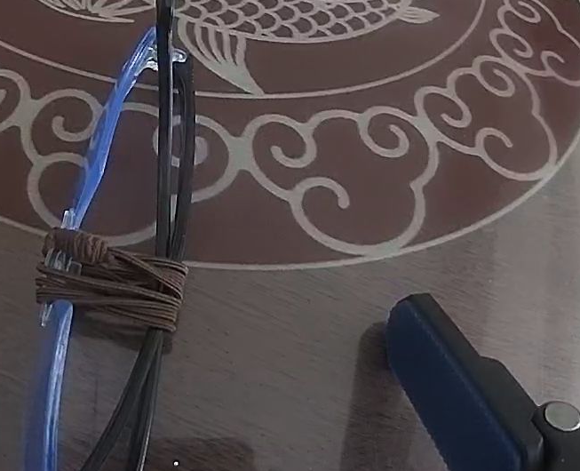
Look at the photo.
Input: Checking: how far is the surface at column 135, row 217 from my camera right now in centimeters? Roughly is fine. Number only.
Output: 13
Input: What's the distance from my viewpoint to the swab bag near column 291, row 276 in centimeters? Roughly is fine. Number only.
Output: Not in the image
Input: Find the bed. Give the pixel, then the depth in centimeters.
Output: No bed in this image
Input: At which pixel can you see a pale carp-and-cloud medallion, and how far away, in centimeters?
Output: column 455, row 159, 16 cm
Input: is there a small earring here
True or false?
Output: False
